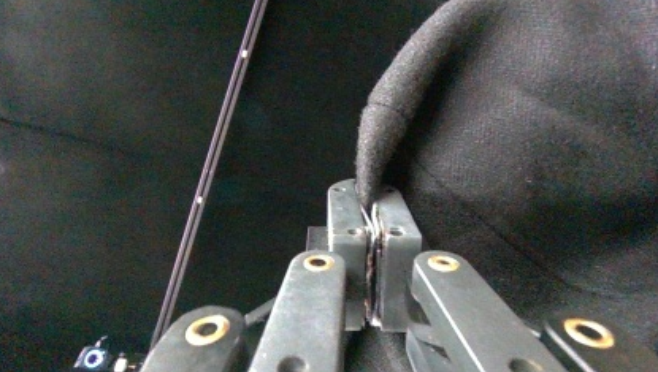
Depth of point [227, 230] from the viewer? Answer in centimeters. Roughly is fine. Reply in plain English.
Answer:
The z-distance from the camera to point [227, 230] is 132 centimeters.
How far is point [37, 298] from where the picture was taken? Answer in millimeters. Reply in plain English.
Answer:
The distance between the lens and point [37, 298] is 1186 millimeters.
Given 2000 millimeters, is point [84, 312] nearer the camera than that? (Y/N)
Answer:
Y.
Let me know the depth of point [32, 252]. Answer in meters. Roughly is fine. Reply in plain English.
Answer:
From the viewpoint of this photo, point [32, 252] is 1.16 meters away.
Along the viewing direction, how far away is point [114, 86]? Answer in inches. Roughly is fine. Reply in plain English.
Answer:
Looking through the camera, point [114, 86] is about 46 inches away.
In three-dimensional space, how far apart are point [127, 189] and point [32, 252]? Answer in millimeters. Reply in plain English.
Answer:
The vector from point [127, 189] to point [32, 252] has a length of 367 millimeters.
